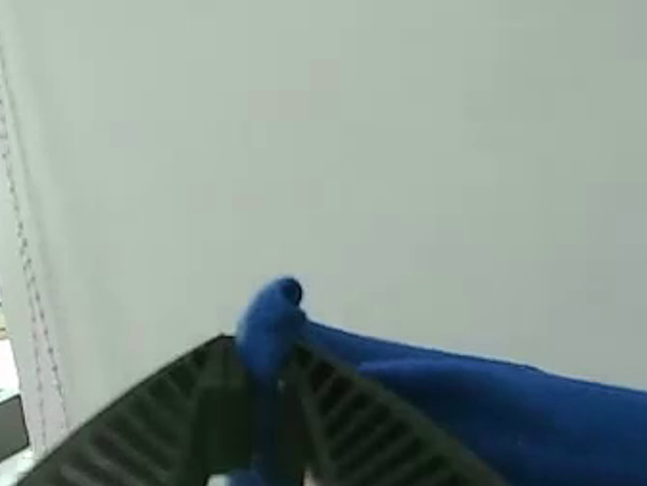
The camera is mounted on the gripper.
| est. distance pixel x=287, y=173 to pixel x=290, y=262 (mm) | 62 |
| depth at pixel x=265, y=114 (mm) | 604 |
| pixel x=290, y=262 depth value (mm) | 608 |
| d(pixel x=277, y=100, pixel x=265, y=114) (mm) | 12 |
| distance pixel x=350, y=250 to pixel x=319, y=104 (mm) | 103 |
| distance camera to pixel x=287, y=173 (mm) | 604 |
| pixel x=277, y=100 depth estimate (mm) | 601 |
